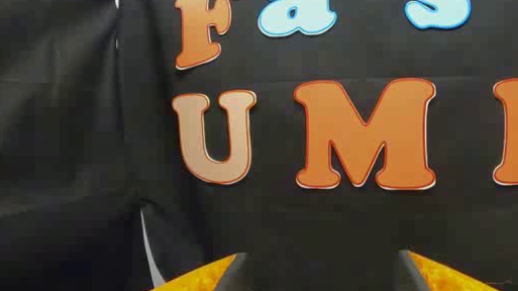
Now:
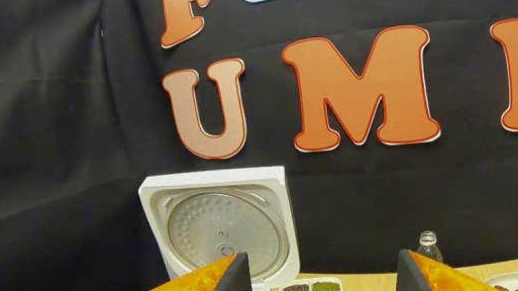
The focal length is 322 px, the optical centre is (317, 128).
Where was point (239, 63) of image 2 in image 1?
[251, 95]
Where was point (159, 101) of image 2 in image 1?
[166, 119]
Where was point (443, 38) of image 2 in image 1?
[448, 93]
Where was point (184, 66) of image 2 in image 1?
[196, 89]
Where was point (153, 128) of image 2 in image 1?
[158, 145]
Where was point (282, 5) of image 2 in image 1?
[299, 43]
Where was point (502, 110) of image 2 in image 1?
[495, 165]
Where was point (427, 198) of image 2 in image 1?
[416, 239]
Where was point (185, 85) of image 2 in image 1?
[195, 108]
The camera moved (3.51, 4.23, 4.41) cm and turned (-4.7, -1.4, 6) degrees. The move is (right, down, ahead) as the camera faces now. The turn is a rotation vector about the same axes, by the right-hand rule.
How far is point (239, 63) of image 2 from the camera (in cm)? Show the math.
In image 1: (251, 95)
Lens distortion: too large to triangulate
Estimated depth: about 90.1 cm
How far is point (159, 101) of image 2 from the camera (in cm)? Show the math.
In image 1: (166, 119)
Lens distortion: too large to triangulate
Estimated depth: about 108.8 cm
